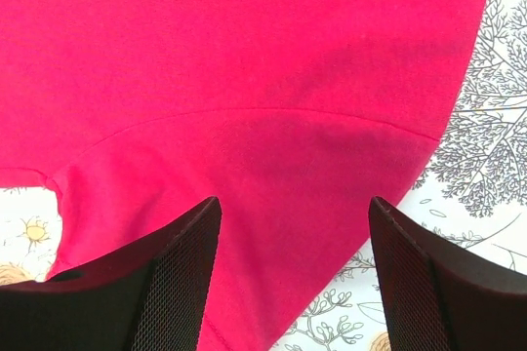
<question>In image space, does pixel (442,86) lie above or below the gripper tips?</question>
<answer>above</answer>
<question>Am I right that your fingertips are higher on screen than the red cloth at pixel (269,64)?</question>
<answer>no</answer>
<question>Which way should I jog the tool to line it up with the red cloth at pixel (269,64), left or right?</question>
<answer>left</answer>
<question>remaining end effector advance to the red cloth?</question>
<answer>74 mm</answer>
